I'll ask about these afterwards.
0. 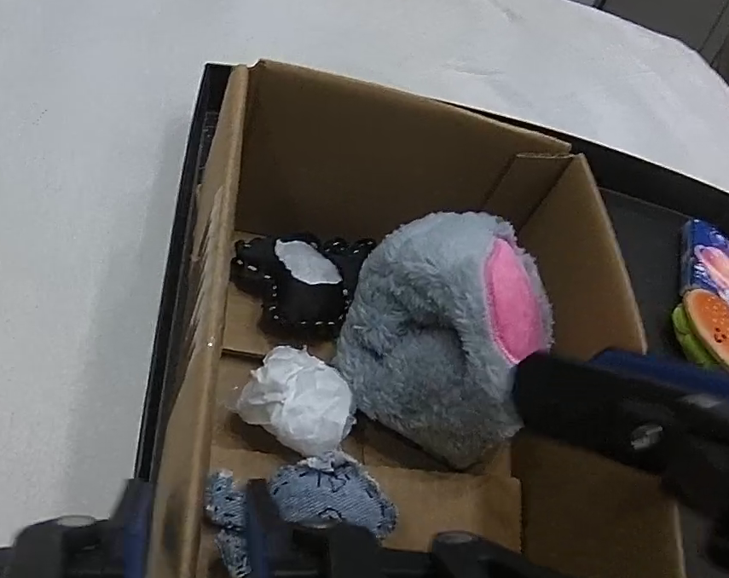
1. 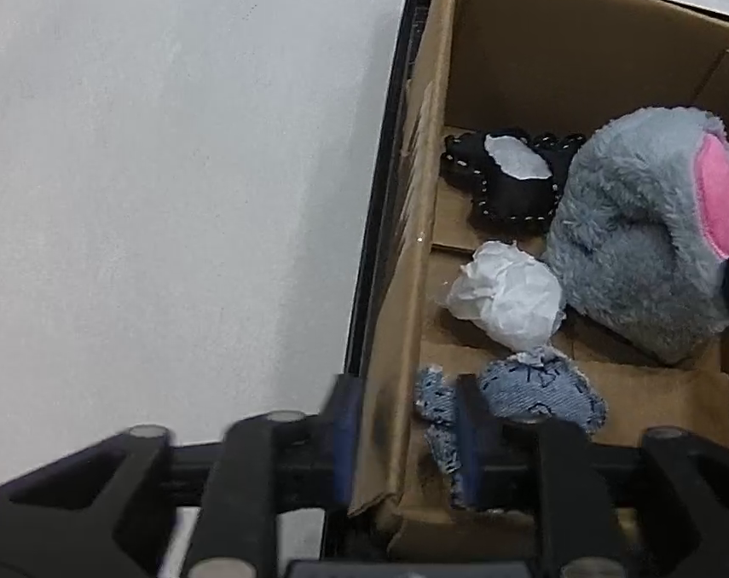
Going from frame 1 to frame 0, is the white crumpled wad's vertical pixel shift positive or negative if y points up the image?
negative
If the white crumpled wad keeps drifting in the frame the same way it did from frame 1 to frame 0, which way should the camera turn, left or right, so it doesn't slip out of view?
left
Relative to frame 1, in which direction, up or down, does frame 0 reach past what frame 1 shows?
up
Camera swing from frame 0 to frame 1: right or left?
left
